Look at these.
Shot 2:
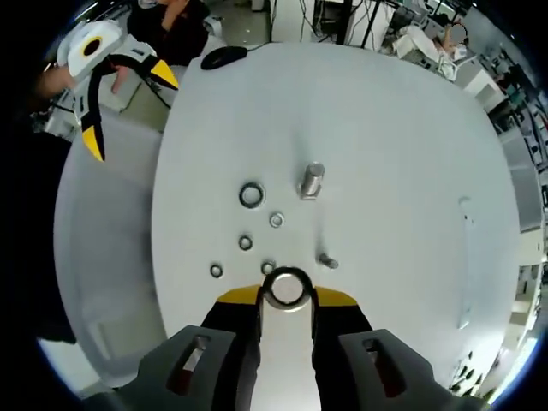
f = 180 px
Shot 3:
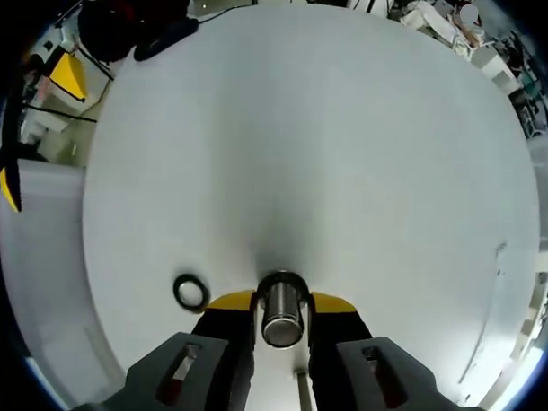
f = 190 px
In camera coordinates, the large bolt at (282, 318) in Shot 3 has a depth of 0.071m.
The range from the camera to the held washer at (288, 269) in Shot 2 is 0.124m.
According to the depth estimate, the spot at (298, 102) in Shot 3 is 0.149m from the camera.
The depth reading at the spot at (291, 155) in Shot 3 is 0.143m.
